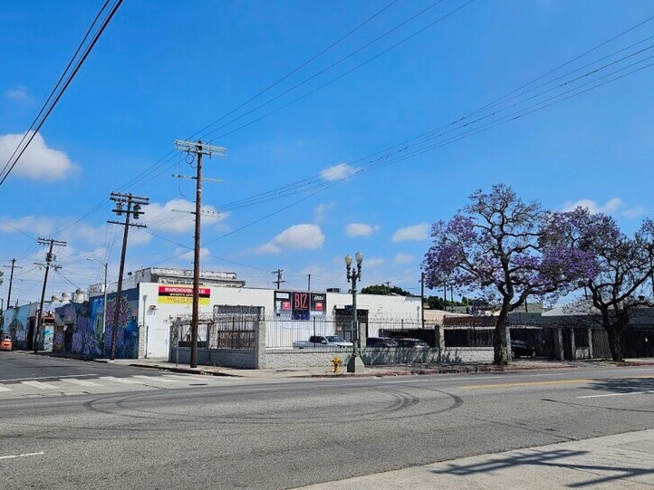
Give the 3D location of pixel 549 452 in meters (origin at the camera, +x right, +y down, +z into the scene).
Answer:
(3.29, 3.07, 8.70)

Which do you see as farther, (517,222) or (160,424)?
(517,222)

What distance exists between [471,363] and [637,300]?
48.3 ft

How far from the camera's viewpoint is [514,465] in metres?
7.76

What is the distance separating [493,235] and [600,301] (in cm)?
1308

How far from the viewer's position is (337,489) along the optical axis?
6.49 m

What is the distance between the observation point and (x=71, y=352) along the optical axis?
5962cm

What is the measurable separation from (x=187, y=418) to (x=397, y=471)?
5.32m

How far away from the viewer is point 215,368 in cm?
3101

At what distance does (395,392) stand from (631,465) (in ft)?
29.4

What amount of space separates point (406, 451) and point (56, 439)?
5378 millimetres

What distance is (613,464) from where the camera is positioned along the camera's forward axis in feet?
26.1

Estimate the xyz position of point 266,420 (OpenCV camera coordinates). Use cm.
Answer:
(-114, 333, 1113)

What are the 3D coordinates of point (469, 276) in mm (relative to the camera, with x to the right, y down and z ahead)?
(7802, 1740, 32182)

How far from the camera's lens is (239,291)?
175 feet

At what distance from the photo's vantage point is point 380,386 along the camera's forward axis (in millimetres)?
18558

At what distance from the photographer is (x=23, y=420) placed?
436 inches

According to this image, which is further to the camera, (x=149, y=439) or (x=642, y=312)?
(x=642, y=312)

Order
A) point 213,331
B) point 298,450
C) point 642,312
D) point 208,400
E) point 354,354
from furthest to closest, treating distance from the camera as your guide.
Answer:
point 642,312
point 213,331
point 354,354
point 208,400
point 298,450

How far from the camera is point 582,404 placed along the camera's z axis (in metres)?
14.3

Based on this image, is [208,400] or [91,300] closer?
[208,400]

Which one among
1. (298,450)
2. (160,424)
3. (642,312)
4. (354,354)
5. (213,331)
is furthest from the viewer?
(642,312)

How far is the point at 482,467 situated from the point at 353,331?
19562 millimetres
